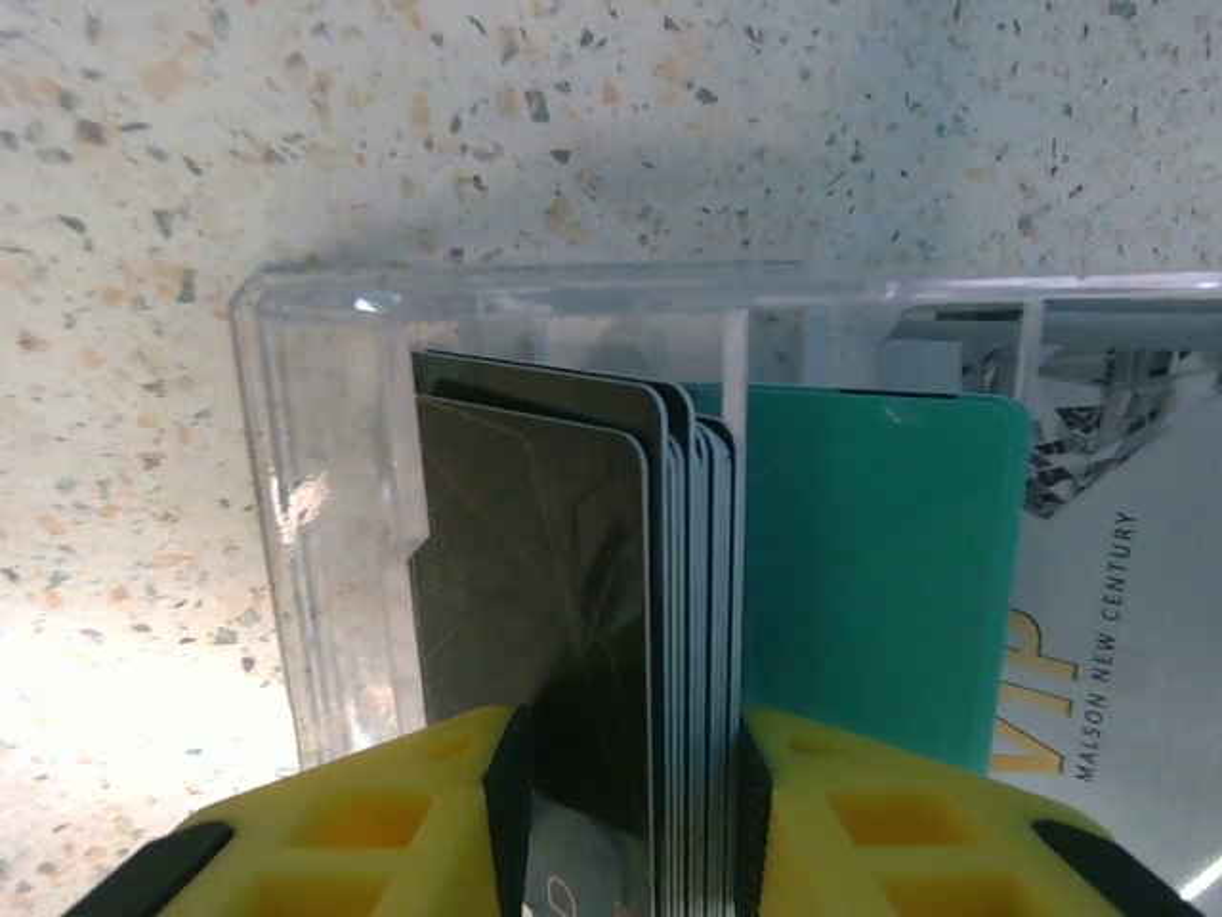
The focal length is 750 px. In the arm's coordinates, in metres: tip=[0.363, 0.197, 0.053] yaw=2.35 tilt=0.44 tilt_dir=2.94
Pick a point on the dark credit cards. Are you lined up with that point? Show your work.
Dark credit cards: at (545, 612)
Spot straight below the gripper: (624, 744)
Offset right in the picture ~ -0.010 m
Offset up in the picture ~ 0.020 m
Picture right, in the arm's axes = (cos(yaw), sin(yaw)) = (cos(2.35), sin(2.35)) = (-0.703, 0.711)
Picture up, in the arm's axes = (-sin(yaw), cos(yaw)) = (-0.711, -0.703)
Move = offset right * picture right + offset up * picture up = -0.010 * (-0.703, 0.711) + 0.020 * (-0.711, -0.703) = (-0.007, -0.021) m
New position = tip + move = (0.363, 0.197) + (-0.007, -0.021) = (0.356, 0.176) m
Distance to move = sqrt((-0.007)**2 + (-0.021)**2) = 0.022 m
Lined up (within 0.02 m)? 0.022 >= 0.02, so no
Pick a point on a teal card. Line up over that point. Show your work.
Teal card: at (879, 554)
Spot straight below the gripper: (624, 744)
Offset right in the picture ~ 0.030 m
Offset up in the picture ~ 0.023 m
Picture right, in the arm's axes = (cos(yaw), sin(yaw)) = (cos(2.35), sin(2.35)) = (-0.703, 0.711)
Picture up, in the arm's axes = (-sin(yaw), cos(yaw)) = (-0.711, -0.703)
Move = offset right * picture right + offset up * picture up = 0.030 * (-0.703, 0.711) + 0.023 * (-0.711, -0.703) = (-0.037, 0.005) m
New position = tip + move = (0.363, 0.197) + (-0.037, 0.005) = (0.326, 0.202) m
Distance to move = sqrt((-0.037)**2 + 0.005**2) = 0.037 m
Lined up before the move (within 0.02 m)? 0.037 >= 0.02, so no
